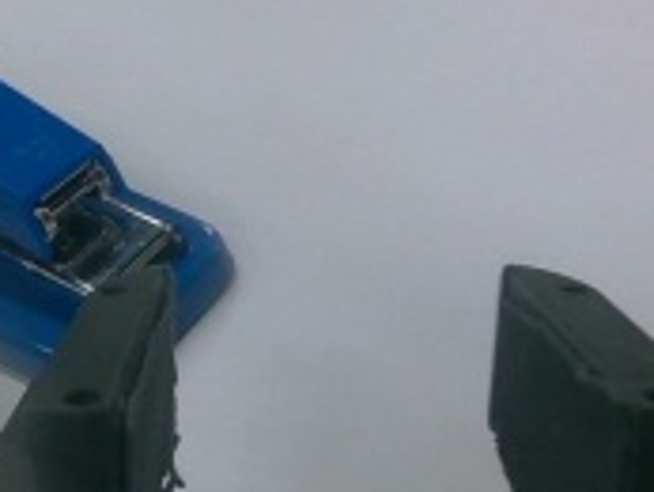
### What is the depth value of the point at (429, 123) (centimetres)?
22.4cm

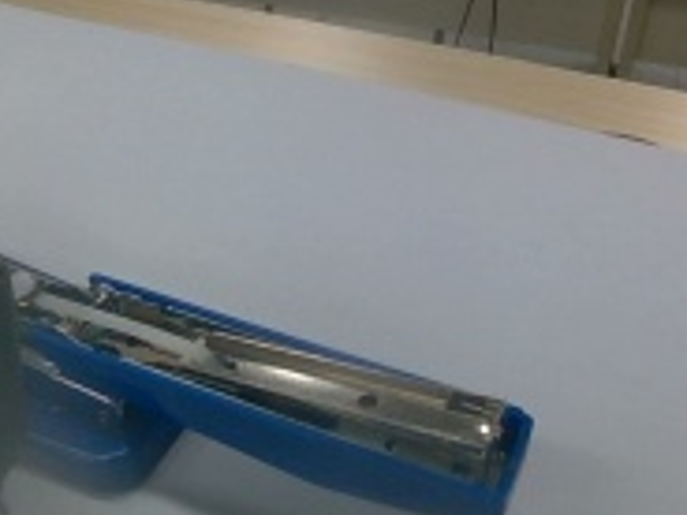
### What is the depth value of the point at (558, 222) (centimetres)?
28.1cm

